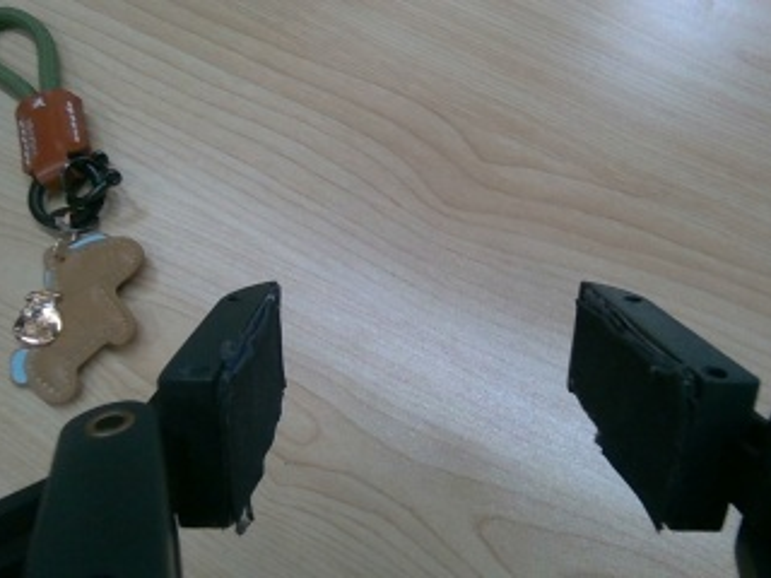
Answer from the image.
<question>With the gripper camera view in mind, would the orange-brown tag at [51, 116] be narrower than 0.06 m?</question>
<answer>Yes.</answer>
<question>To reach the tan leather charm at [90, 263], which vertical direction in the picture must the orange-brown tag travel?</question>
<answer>down</answer>
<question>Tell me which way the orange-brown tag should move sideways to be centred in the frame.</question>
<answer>right</answer>
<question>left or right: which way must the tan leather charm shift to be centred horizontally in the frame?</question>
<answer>right</answer>
